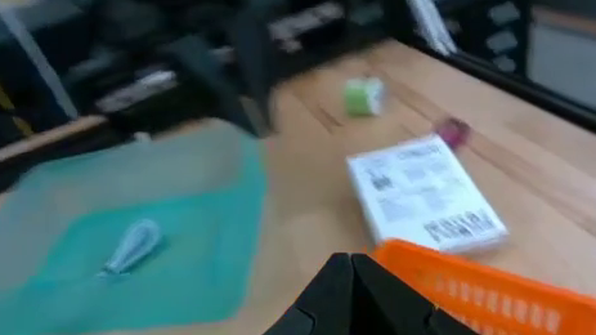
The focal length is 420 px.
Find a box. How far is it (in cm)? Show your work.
Pixel: (428, 209)
Endpoints: (366, 217), (475, 187)
Apparent size = sqrt((475 - 366)^2 + (217 - 187)^2) = 113 px
Real size: about 8.6 cm
Distance = focal length * real size / apparent size = 420 * 8.6 / 113 = 32.0 cm
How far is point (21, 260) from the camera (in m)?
0.393
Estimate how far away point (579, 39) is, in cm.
222.7
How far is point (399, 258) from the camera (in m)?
0.239
